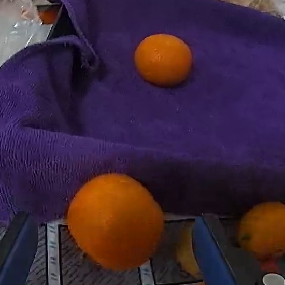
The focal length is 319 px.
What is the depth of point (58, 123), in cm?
15.7
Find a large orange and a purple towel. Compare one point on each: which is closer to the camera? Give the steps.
Large orange: pixel (115, 221), depth ≈ 11.9 cm
Purple towel: pixel (224, 115), depth ≈ 21.5 cm
Compare the depths: 11.9 < 21.5
Answer: large orange
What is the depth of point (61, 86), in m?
0.179
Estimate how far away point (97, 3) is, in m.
0.268
